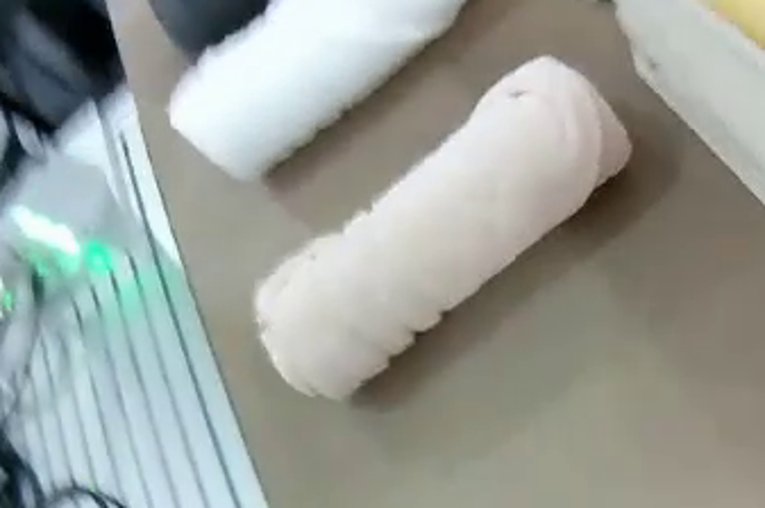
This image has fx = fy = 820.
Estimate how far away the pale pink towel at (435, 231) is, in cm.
41.5
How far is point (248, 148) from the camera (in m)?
0.509
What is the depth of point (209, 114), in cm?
49.3
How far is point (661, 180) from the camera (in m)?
0.414
